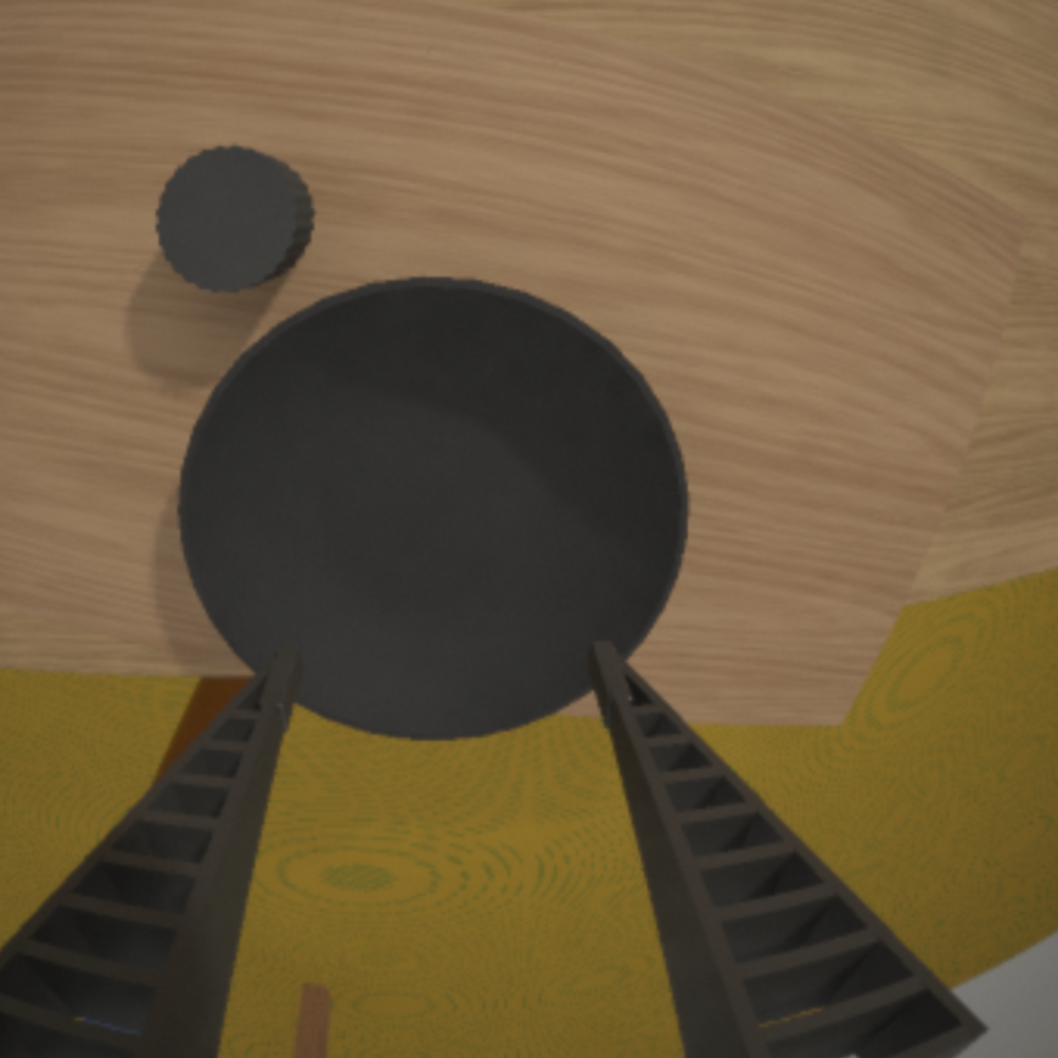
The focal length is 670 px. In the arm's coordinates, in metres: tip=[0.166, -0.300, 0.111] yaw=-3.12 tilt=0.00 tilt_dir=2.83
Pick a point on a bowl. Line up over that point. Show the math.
Bowl: at (434, 505)
Where the gripper would land: (442, 511)
Gap right in the image ≈ -0.003 m
Gap up in the image ≈ 0.002 m
Image right, in the arm's axes = (cos(yaw), sin(yaw)) = (cos(-3.12), sin(-3.12)) = (-1.000, -0.022)
Image up, in the arm's axes = (-sin(yaw), cos(yaw)) = (0.022, -1.000)
Move = gap right × image right + gap up × image up = -0.003 × (-1.000, -0.022) + 0.002 × (0.022, -1.000) = (0.003, -0.002) m
New position = tip + move = (0.166, -0.300) + (0.003, -0.002) = (0.169, -0.302) m
Length of the move = √(0.003² + (-0.002)²) = 0.004 m
Lined up to begin with (within 0.02 m)? 0.004 < 0.02, so yes
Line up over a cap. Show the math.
Cap: at (234, 219)
Where the gripper would land: (442, 511)
Gap right in the image ≈ -0.063 m
Gap up in the image ≈ 0.110 m
Image right, in the arm's axes = (cos(yaw), sin(yaw)) = (cos(-3.12), sin(-3.12)) = (-1.000, -0.022)
Image up, in the arm's axes = (-sin(yaw), cos(yaw)) = (0.022, -1.000)
Move = gap right × image right + gap up × image up = -0.063 × (-1.000, -0.022) + 0.110 × (0.022, -1.000) = (0.065, -0.109) m
New position = tip + move = (0.166, -0.300) + (0.065, -0.109) = (0.231, -0.409) m
Length of the move = √(0.065² + (-0.109)²) = 0.127 m
Lined up to begin with (within 0.02 m)? 0.127 ≥ 0.02, so no
